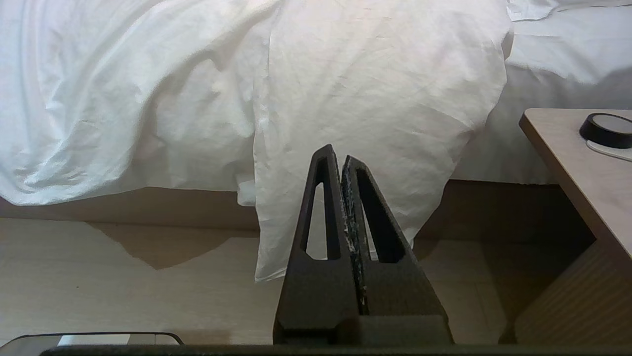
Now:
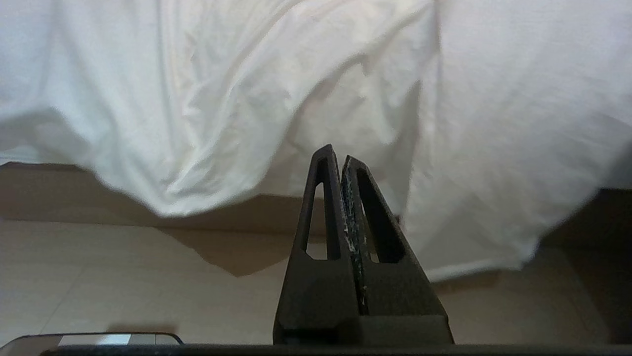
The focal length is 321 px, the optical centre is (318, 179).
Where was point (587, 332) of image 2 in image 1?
[487, 321]
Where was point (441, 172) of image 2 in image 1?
[277, 163]
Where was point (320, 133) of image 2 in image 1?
[178, 127]
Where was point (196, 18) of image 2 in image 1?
[65, 16]
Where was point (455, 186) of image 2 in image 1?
[292, 176]
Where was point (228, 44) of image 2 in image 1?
[90, 41]
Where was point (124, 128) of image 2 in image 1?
out of view
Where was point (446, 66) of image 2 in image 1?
[273, 61]
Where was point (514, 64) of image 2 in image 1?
[338, 58]
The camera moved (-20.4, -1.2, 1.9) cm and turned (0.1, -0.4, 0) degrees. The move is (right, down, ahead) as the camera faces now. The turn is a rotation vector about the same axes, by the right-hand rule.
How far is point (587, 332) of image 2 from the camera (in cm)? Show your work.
Same point in image 1: (487, 321)
Lens distortion: small
Without the rotation = (487, 321) rotated by (-0.1, 0.4, 0) degrees = (490, 322)
Parallax in x = 490 − 587 = -97 px
Pixels from centre = 490 − 318 = 172 px
Depth = (focal length × move right − pixels from centre × move ahead) ÷ parallax = (321 × (-20.4) − 172 × 1.9) ÷ (-97) = (-6548.4 − 326.8) ÷ (-97) = -6875.2 ÷ (-97) = 70.9 cm
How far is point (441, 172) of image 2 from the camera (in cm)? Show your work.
Same point in image 1: (277, 163)
Lens distortion: small
Without the rotation = (277, 163) rotated by (-0.1, 0.4, 0) degrees = (279, 164)
Parallax in x = 279 − 441 = -162 px
Pixels from centre = 279 − 318 = -39 px
Depth = (focal length × move right − pixels from centre × move ahead) ÷ parallax = (321 × (-20.4) − (-39) × 1.9) ÷ (-162) = (-6548.4 − (-74.1)) ÷ (-162) = -6474.3 ÷ (-162) = 40.0 cm
